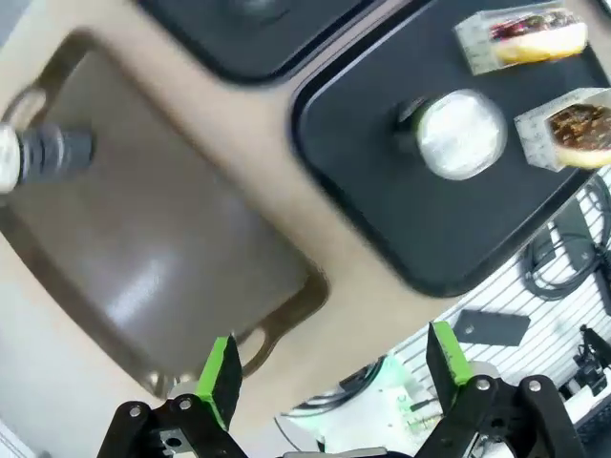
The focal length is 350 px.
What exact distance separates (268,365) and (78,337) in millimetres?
272

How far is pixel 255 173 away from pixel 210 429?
25.8 centimetres

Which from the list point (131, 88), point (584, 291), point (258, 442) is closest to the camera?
point (131, 88)

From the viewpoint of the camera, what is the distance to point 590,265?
0.477 m

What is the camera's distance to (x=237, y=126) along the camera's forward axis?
0.304m

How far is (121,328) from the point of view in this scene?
38.1 centimetres

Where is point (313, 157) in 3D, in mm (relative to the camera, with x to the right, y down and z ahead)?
(8, -69, 309)

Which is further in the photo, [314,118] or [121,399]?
[121,399]

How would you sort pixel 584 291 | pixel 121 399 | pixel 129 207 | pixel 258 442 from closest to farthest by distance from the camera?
pixel 129 207, pixel 121 399, pixel 584 291, pixel 258 442

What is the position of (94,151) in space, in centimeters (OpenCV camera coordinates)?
(-22.1, -8.7, 31.1)

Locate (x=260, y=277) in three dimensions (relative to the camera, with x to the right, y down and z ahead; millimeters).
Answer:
(-46, 44, 348)

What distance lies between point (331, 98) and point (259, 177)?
0.324 feet

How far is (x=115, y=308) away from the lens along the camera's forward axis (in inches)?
14.62

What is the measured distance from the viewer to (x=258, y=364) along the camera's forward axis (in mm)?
344

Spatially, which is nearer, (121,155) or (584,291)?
(121,155)

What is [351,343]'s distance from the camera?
0.374 meters

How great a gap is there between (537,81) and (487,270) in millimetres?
208

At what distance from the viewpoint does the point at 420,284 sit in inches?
13.50

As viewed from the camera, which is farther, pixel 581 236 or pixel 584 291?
pixel 584 291

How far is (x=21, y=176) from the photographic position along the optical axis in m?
0.208

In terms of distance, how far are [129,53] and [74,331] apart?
0.362 meters

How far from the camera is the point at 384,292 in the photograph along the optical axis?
0.351m

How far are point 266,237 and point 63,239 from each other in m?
0.253
